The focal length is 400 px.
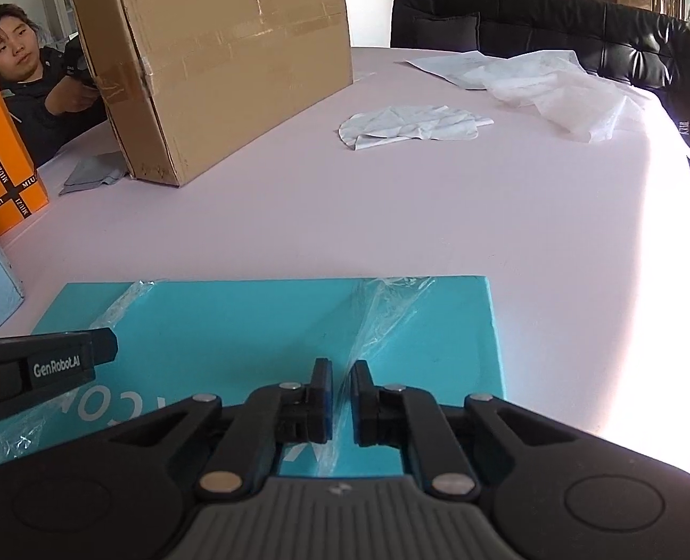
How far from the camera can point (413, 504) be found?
5.2 centimetres

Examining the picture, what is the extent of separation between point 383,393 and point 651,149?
1.612 feet

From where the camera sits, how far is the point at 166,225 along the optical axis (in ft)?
1.205

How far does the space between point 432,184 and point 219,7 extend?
0.329 metres

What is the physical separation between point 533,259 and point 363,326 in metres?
0.156

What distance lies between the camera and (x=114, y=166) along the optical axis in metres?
0.518

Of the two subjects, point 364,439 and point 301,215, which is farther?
point 301,215

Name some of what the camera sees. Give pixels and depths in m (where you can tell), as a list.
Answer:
- flat teal box (280, 323): 0.179 m
- person (35, 78)

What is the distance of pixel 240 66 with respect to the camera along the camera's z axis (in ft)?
1.420

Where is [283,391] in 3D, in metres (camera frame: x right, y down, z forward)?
(-0.015, 0.028, 0.096)

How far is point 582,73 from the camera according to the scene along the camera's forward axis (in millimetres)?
587

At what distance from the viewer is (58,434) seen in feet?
0.480

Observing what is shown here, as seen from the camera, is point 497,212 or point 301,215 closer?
point 497,212

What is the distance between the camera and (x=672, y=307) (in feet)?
0.648

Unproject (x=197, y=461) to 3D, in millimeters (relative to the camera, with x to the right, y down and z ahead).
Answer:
(-29, 37, 70)

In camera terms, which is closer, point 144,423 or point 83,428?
point 144,423

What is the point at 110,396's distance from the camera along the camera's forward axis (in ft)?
0.531
